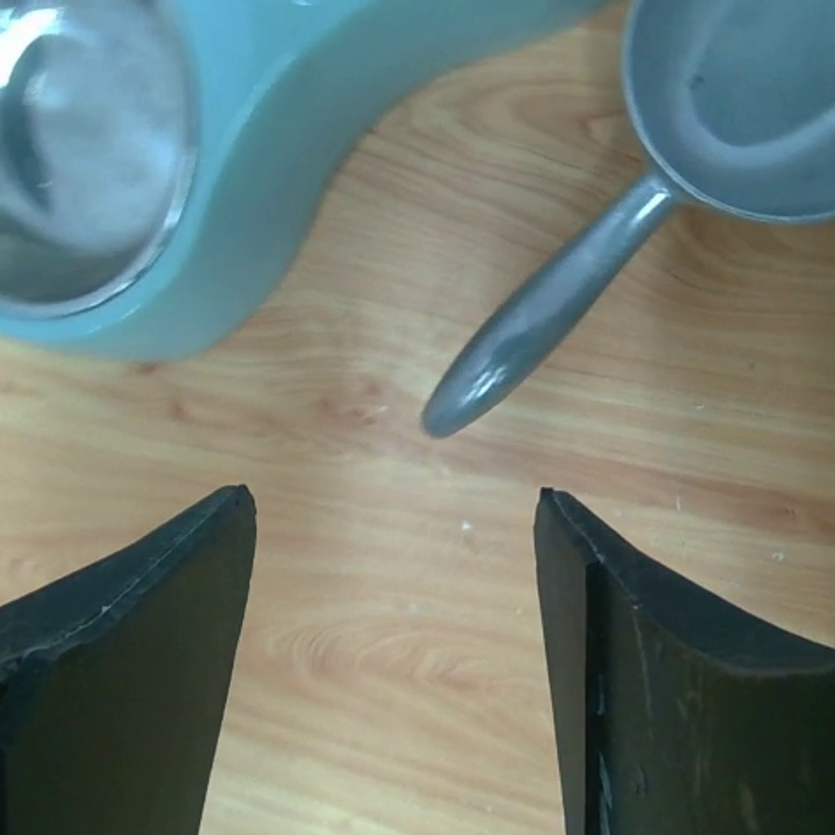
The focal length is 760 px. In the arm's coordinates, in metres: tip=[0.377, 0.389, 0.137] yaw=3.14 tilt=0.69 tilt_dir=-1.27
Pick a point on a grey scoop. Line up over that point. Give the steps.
Grey scoop: at (800, 79)
Where the gripper would land: (454, 425)
Gap right in the picture: about 0.090 m
Gap up in the picture: about 0.094 m
Picture right, in the arm's axes = (cos(yaw), sin(yaw)) = (cos(3.14), sin(3.14)) = (-1.000, 0.002)
Picture up, in the arm's axes = (-sin(yaw), cos(yaw)) = (-0.002, -1.000)
Move = gap right * picture right + gap up * picture up = 0.090 * (-1.000, 0.002) + 0.094 * (-0.002, -1.000) = (-0.090, -0.094) m
Target = tip + move = (0.377, 0.389) + (-0.090, -0.094) = (0.287, 0.295) m
Distance to move = sqrt((-0.090)^2 + (-0.094)^2) = 0.130 m
Lined up before moving (within 0.02 m)? 0.130 >= 0.02, so no
